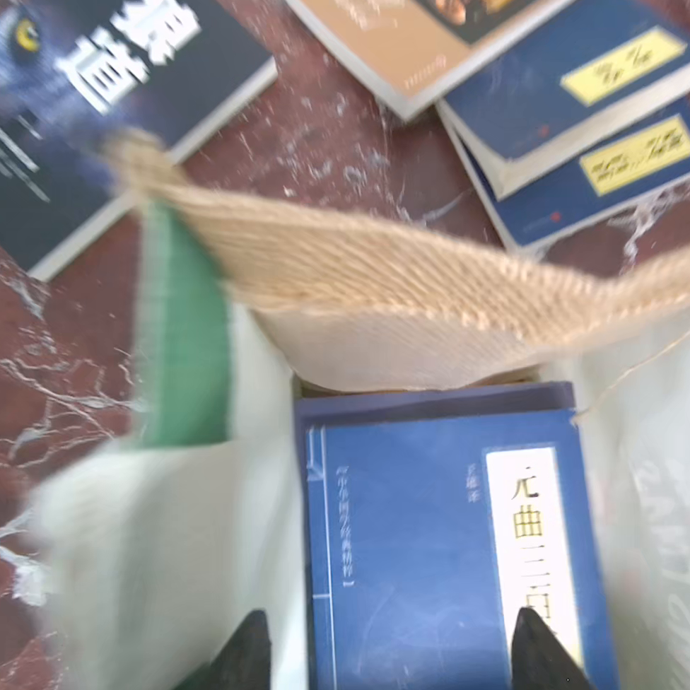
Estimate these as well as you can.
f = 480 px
Prompt: If a gripper meant to grasp the rightmost of the blue book at (605, 65) or the navy book at (119, 50) in the image slipped onto the other one, which did it end up grasping?
Response: The navy book.

Prompt: Would moving the gripper leftward in the image take it from the navy book at (119, 50) toward the blue book at (605, 65)?
Response: No.

